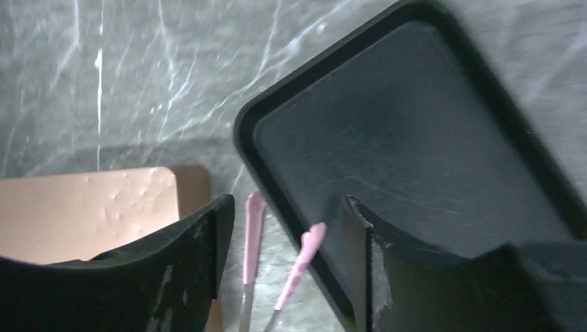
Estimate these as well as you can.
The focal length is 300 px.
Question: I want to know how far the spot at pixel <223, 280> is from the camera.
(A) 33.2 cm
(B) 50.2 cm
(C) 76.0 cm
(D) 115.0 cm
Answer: (A)

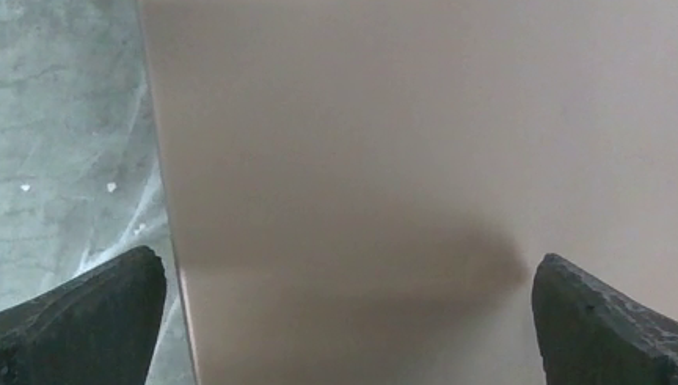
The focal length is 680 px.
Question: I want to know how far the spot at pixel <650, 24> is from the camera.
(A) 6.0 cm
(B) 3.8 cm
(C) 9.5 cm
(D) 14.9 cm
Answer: (D)

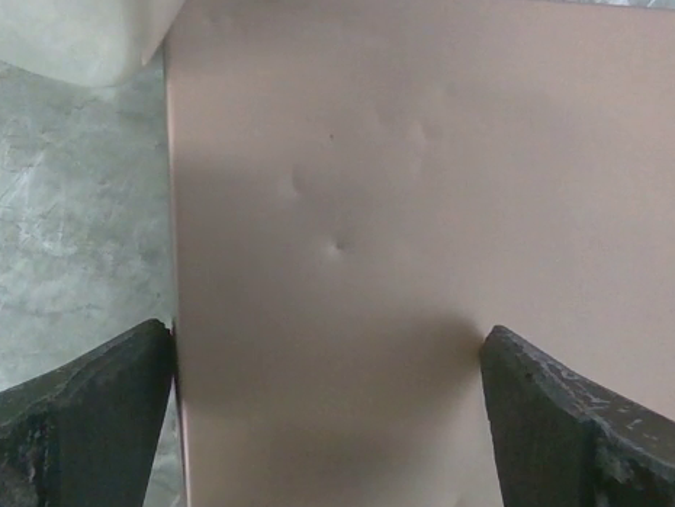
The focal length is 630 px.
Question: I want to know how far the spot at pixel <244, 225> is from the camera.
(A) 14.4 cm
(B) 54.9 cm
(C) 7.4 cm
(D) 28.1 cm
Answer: (A)

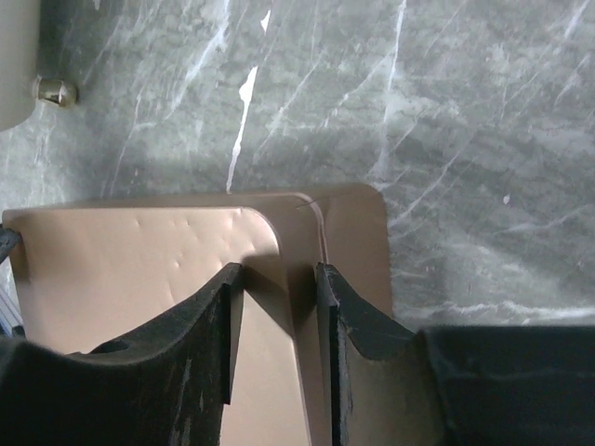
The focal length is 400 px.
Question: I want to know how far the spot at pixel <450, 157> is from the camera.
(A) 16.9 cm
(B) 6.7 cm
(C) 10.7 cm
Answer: (A)

